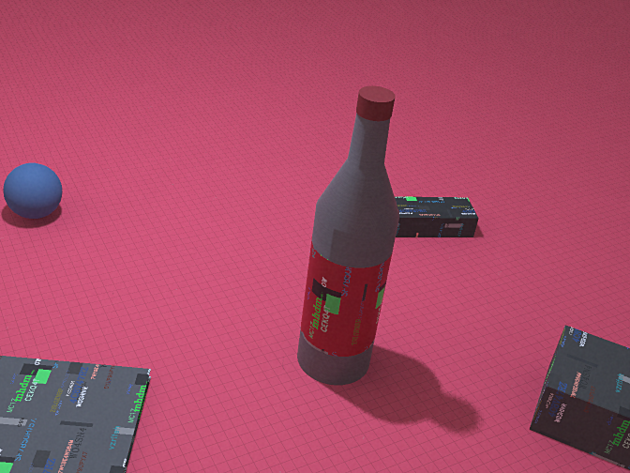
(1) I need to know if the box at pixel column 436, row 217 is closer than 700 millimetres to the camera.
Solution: no
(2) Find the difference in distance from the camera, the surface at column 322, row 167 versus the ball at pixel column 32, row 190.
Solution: approx. 212 millimetres
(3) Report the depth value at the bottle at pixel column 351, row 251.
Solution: approx. 687 millimetres
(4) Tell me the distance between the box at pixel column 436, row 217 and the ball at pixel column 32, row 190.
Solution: approx. 488 millimetres
